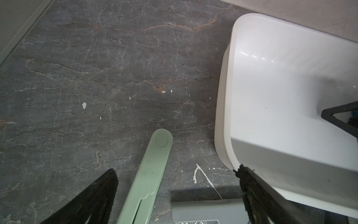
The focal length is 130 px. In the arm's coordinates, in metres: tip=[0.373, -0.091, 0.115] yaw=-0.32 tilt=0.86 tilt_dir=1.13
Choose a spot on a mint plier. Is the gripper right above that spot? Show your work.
Mint plier: pixel (153, 175)
Where the gripper would land: (169, 169)
Error right in the picture ≈ -0.023 m
Error up in the picture ≈ -0.004 m
Picture right, in the arm's axes = (cos(yaw), sin(yaw)) = (cos(-0.32), sin(-0.32)) = (0.949, -0.315)
Picture up, in the arm's axes = (-sin(yaw), cos(yaw)) = (0.315, 0.949)
Move = error right × picture right + error up × picture up = -0.023 × (0.949, -0.315) + (-0.004) × (0.315, 0.949) = (-0.023, 0.003) m
Goal = tip + move = (0.373, -0.091) + (-0.023, 0.003) = (0.350, -0.088) m
Distance to move = √((-0.023)² + 0.003²) = 0.023 m
Lined up (within 0.02 m)? 0.023 ≥ 0.02, so no
